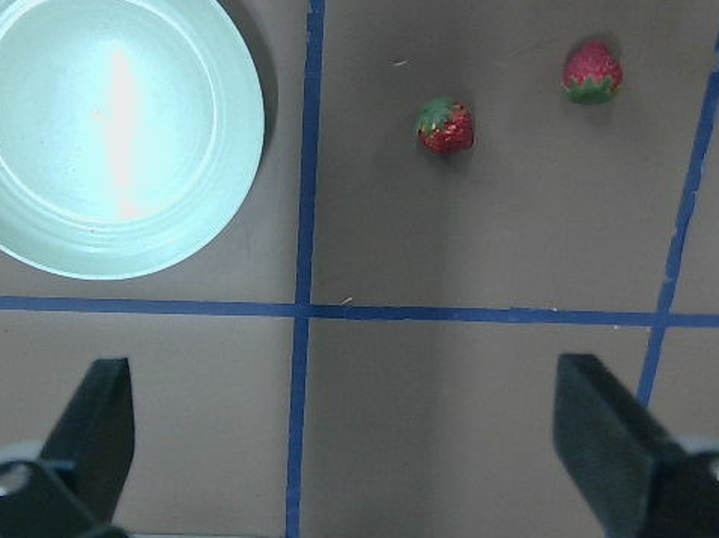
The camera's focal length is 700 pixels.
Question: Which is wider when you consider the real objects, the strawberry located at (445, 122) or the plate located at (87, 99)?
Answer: the plate

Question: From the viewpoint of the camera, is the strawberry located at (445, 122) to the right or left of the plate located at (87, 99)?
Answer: right

